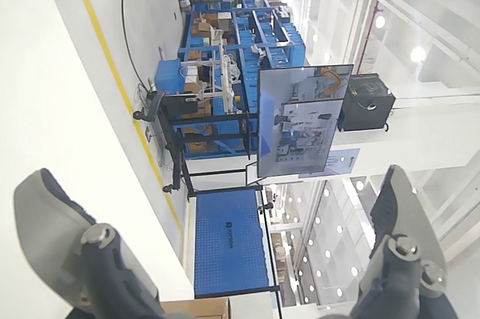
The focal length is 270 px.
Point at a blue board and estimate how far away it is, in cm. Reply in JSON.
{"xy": [229, 235], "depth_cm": 377.2}
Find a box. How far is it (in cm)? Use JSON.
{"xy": [214, 313], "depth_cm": 34.7}
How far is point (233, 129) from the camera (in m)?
3.067
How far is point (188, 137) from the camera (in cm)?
311.1
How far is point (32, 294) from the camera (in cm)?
22.1
